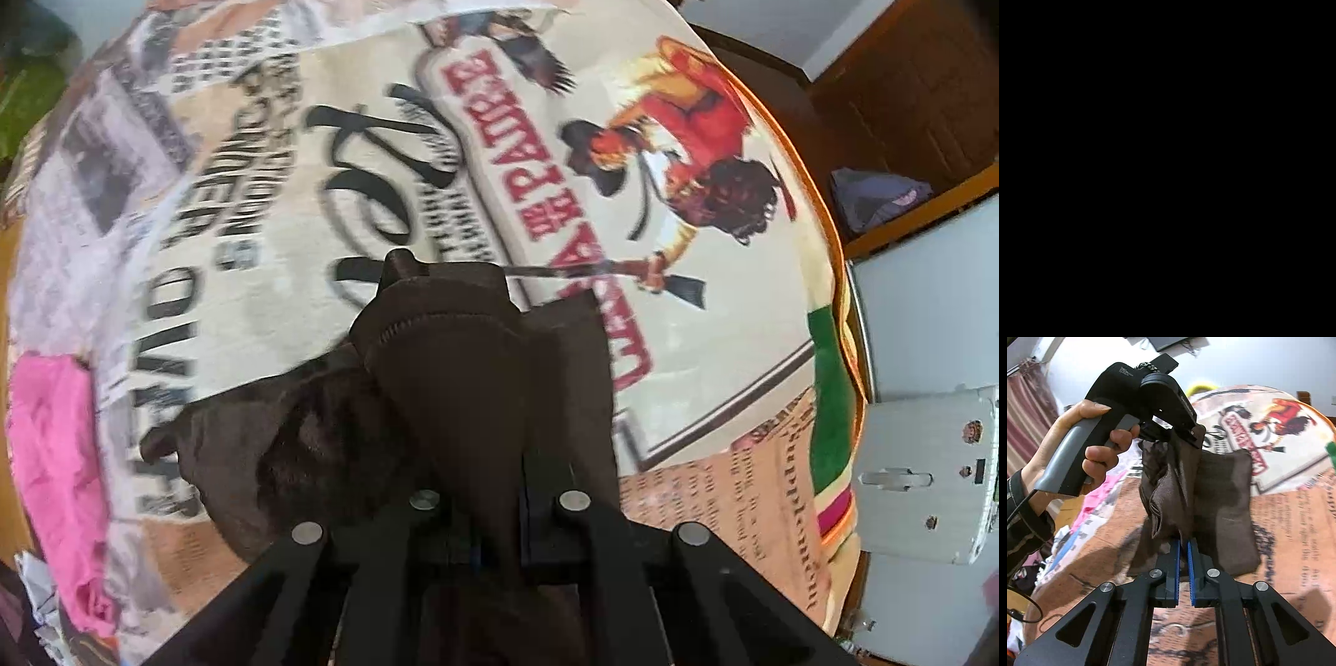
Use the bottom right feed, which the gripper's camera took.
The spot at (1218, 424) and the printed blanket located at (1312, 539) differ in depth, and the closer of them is the printed blanket located at (1312, 539).
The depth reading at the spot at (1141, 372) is 10.2 cm.
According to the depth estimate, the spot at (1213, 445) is 36.2 cm from the camera.
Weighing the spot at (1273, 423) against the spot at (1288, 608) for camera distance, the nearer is the spot at (1288, 608).
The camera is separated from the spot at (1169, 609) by 14.5 cm.
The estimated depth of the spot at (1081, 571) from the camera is 20.7 cm.
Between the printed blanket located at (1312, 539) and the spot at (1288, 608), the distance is 12.6 cm.
